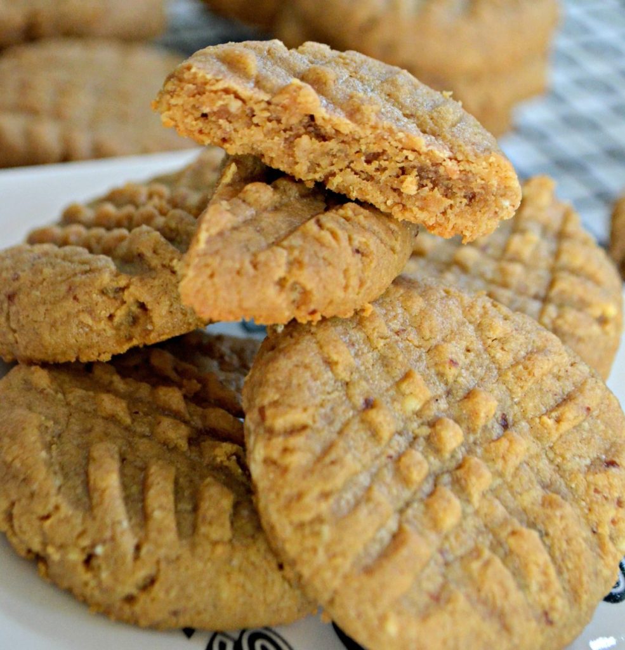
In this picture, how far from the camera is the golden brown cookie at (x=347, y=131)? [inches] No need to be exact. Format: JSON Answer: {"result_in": 7}
